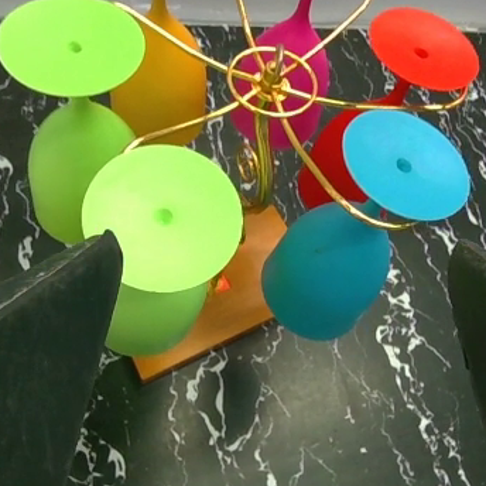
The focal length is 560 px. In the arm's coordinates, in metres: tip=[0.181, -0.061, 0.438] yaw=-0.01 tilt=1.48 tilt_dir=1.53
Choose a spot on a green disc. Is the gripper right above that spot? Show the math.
Green disc: at (67, 45)
Going straight down, the gripper lands at: (155, 461)
Offset right in the picture ≈ -0.095 m
Offset up in the picture ≈ 0.156 m
Picture right, in the arm's axes = (cos(yaw), sin(yaw)) = (cos(-0.01), sin(-0.01)) = (1.000, -0.010)
Picture up, in the arm's axes = (-sin(yaw), cos(yaw)) = (0.010, 1.000)
Move = offset right * picture right + offset up * picture up = -0.095 * (1.000, -0.010) + 0.156 * (0.010, 1.000) = (-0.093, 0.157) m
New position = tip + move = (0.181, -0.061) + (-0.093, 0.157) = (0.088, 0.096) m
Distance to move = sqrt((-0.093)^2 + 0.157^2) = 0.182 m
Lined up (within 0.02 m)? 0.182 >= 0.02, so no
